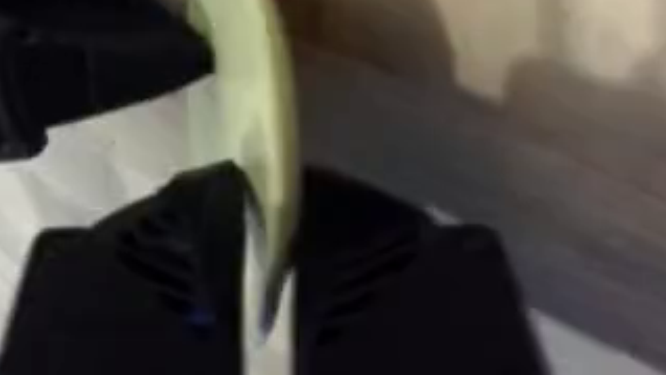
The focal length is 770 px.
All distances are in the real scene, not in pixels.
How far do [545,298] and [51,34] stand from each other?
149 millimetres

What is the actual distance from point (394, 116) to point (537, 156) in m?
0.041

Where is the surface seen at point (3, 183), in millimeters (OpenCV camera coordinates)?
(-185, -2, 416)

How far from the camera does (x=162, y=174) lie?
303 mm

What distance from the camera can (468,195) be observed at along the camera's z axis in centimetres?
21.0

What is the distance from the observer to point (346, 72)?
21.7 cm

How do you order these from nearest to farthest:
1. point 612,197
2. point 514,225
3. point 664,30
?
1. point 664,30
2. point 612,197
3. point 514,225

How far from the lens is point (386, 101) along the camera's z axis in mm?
212

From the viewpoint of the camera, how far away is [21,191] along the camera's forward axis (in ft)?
1.324

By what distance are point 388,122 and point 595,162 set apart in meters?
0.057

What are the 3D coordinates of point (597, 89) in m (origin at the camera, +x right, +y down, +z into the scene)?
(0.058, -0.022, 0.173)

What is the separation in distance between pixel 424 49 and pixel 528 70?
28 millimetres

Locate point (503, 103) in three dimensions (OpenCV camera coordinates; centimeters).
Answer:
(4.1, -2.1, 19.0)

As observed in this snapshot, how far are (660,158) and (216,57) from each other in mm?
114

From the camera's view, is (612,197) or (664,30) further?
(612,197)

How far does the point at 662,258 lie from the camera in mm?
183

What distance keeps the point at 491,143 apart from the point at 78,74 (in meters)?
0.112

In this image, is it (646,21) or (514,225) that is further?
(514,225)

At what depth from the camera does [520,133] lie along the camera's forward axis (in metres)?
0.191

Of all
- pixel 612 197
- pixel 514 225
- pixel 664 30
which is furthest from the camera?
pixel 514 225

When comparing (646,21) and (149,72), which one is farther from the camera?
(149,72)

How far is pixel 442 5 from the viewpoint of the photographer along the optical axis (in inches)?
7.37

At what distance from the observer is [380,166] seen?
0.225m
